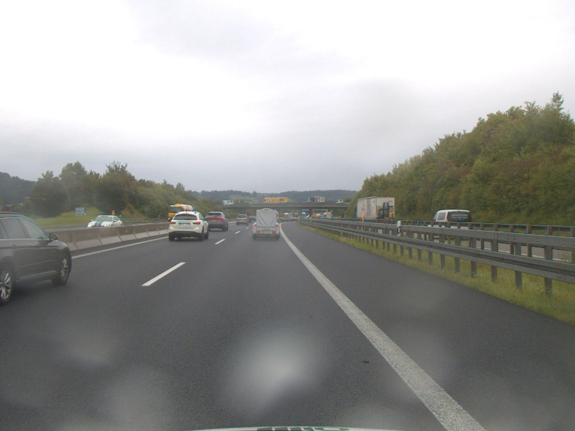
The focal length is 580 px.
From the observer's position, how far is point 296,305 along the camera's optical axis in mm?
9800

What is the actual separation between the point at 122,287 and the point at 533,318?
767cm

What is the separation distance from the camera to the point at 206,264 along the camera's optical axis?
17.6 m

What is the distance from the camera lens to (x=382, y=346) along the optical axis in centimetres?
686

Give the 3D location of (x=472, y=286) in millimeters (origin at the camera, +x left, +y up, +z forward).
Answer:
(-4182, -1530, 13251)

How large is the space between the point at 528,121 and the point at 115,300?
5558cm

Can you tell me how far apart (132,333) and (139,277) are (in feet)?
20.9

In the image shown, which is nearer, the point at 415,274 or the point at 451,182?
the point at 415,274

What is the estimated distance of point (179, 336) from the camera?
7182 millimetres

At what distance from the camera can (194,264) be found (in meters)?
17.2

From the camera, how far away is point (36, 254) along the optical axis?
10.6 m

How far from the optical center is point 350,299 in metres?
10.6

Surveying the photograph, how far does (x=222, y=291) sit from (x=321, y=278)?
3.19 m

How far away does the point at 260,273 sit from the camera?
15258mm

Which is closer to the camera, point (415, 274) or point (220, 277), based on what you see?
point (220, 277)

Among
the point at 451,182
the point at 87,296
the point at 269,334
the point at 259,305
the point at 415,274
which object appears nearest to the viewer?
the point at 269,334

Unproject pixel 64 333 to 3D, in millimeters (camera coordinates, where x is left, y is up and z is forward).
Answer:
(2826, -1423, 7295)

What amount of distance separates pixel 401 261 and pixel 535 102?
51129 mm

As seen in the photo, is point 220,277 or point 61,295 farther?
point 220,277

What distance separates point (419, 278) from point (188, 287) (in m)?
5.90

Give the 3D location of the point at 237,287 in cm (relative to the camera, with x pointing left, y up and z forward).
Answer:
(107, -145, 1225)

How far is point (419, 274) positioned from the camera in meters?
15.1

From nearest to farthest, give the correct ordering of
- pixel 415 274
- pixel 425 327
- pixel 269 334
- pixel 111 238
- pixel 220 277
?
1. pixel 269 334
2. pixel 425 327
3. pixel 220 277
4. pixel 415 274
5. pixel 111 238
